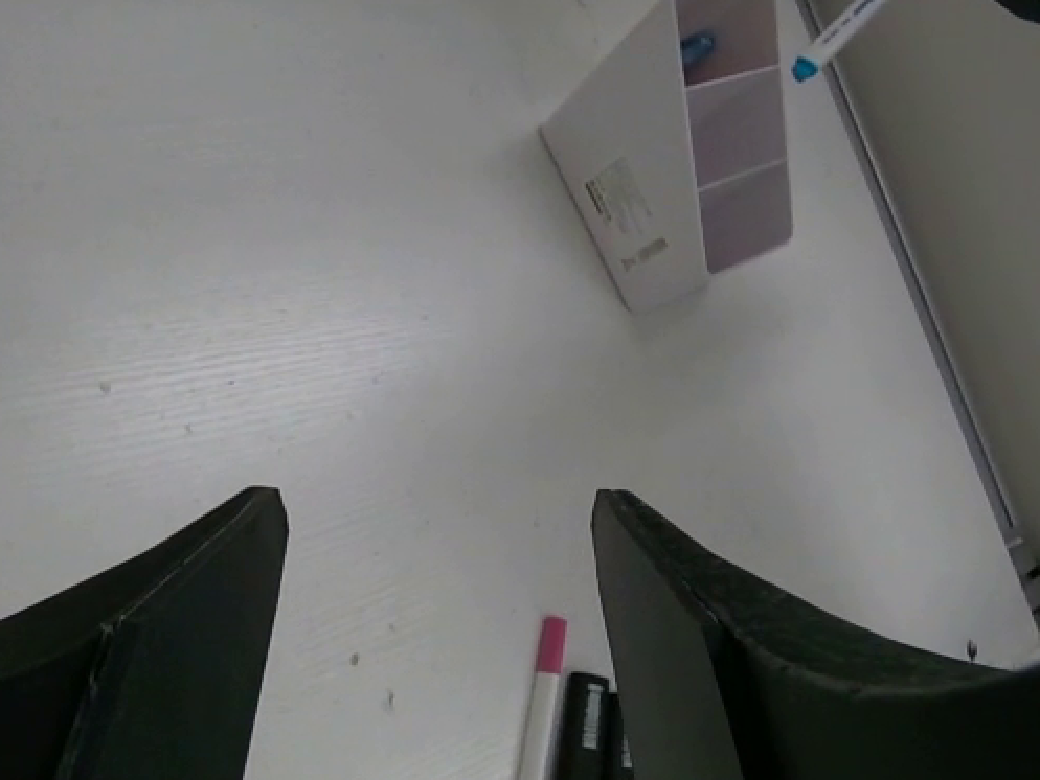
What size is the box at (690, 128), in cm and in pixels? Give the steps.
Physical span ~ 15.4 cm
Edges: (639, 23), (753, 255)
Span in the image = sqrt((753 - 639)**2 + (255 - 23)**2) = 258 px
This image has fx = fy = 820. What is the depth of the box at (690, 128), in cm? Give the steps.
Distance from the camera = focal length * physical span / span in the image = 820 * 15.4 / 258 = 48.9 cm
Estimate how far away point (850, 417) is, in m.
0.619
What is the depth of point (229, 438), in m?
0.391
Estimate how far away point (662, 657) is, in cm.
9.7
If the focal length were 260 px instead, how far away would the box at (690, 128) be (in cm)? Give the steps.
Distance from the camera = focal length * physical span / span in the image = 260 * 15.4 / 258 = 15.5 cm
